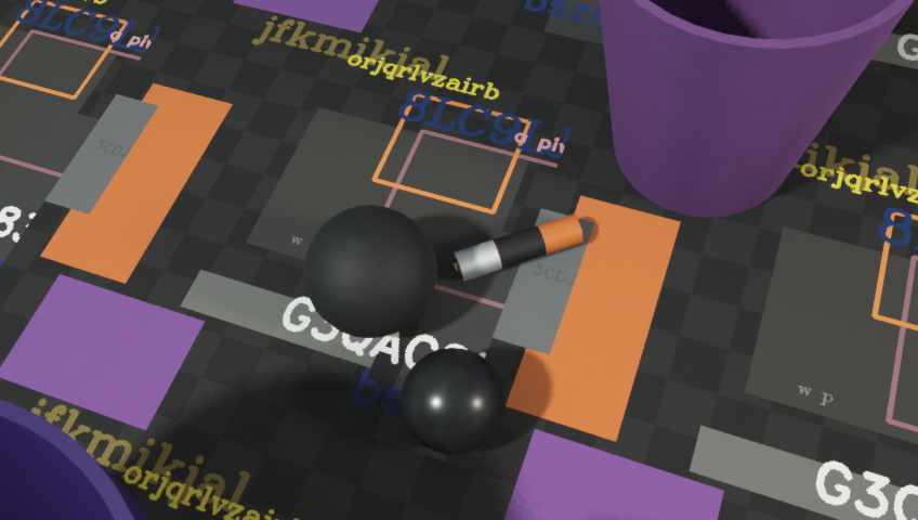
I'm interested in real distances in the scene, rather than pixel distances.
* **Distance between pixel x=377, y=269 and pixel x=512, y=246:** 6 centimetres
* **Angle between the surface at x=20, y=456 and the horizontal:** 83 degrees
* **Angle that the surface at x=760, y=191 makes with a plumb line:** 8 degrees
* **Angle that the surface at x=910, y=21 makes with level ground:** 79 degrees
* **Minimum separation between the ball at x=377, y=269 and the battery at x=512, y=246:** 1 centimetre
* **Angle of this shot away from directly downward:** 30 degrees
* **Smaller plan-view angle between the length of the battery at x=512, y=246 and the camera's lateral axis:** 18 degrees
